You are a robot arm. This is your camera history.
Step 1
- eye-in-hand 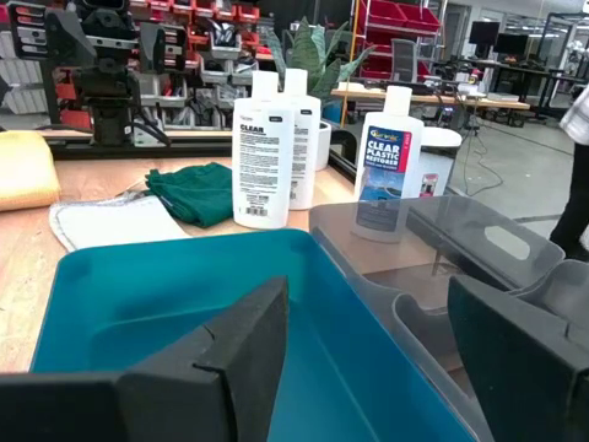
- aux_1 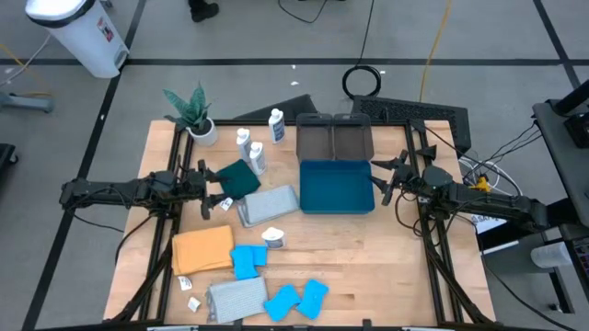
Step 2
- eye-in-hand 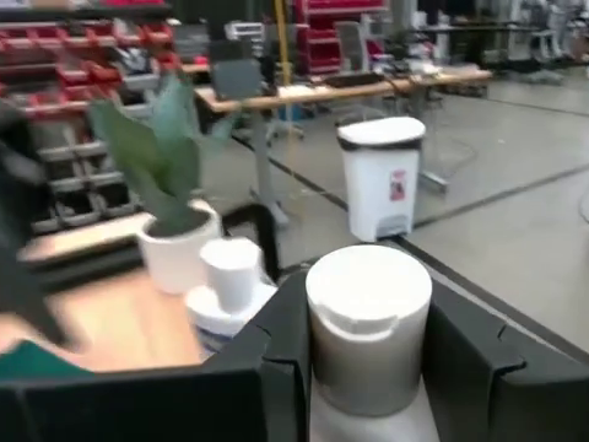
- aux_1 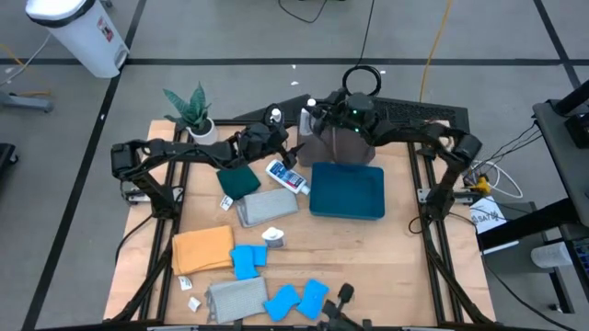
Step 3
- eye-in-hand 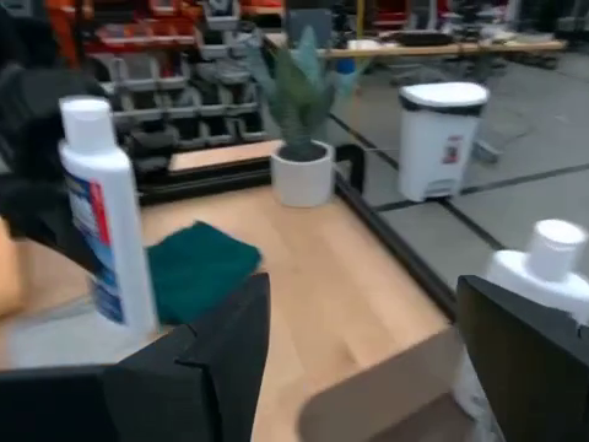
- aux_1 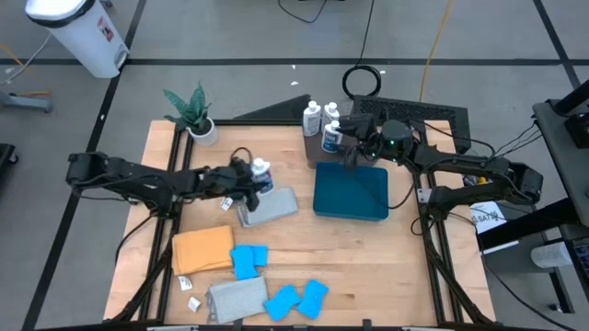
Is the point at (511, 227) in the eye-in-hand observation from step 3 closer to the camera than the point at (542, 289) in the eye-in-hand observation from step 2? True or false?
False
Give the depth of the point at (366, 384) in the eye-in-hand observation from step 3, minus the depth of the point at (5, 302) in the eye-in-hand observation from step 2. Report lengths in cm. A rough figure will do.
15 centimetres
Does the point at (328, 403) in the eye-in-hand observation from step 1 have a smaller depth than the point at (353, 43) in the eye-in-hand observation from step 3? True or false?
True
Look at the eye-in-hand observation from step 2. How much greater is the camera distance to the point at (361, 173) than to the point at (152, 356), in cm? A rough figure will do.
About 162 centimetres
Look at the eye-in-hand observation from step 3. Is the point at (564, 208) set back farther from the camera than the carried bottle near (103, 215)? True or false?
True
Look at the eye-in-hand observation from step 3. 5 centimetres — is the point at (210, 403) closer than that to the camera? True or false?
False
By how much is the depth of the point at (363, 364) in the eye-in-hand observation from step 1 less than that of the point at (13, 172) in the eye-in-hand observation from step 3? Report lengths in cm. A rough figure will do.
6 centimetres
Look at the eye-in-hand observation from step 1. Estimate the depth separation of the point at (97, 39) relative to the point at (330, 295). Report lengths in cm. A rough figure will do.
About 19 centimetres
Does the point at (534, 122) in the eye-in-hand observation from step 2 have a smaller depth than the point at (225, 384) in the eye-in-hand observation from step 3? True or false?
False
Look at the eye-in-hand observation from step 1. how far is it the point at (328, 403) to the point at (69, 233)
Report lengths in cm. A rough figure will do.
About 32 centimetres
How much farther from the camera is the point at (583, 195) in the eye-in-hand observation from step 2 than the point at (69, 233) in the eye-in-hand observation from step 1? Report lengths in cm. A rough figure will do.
203 centimetres
